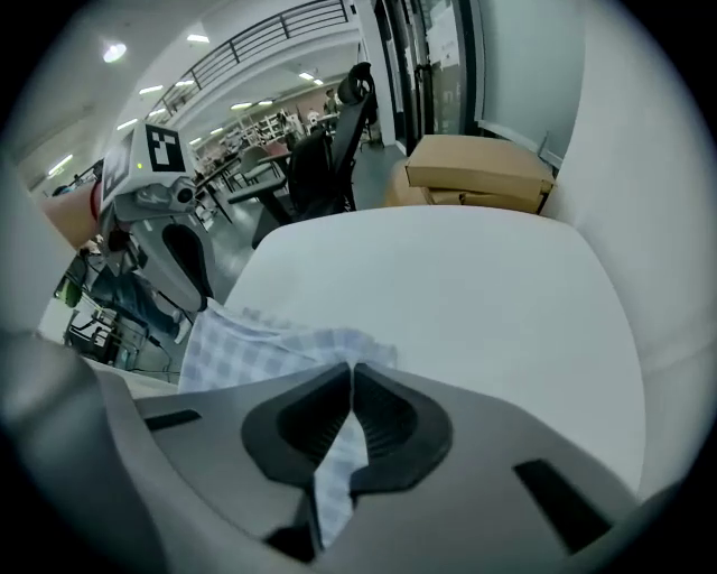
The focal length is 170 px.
[INFO] the surface at (234,181) depth estimate: 2.85 m
[INFO] viewer distance to the surface at (227,272): 1.62 m
[INFO] dist the surface at (494,264) to the surface at (234,181): 4.36 m
